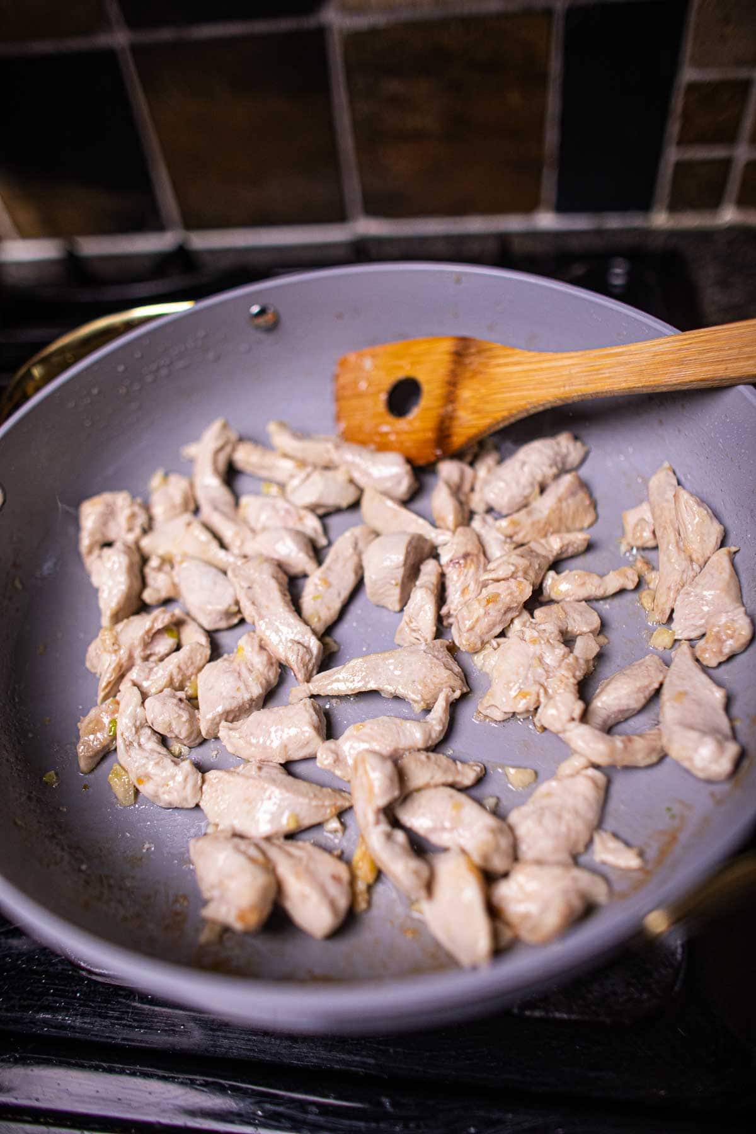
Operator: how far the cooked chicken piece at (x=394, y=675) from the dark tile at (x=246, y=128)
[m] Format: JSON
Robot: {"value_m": 0.291}
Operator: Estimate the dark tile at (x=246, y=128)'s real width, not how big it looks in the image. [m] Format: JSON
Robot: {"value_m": 0.106}
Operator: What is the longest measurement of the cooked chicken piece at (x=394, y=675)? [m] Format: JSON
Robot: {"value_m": 0.060}
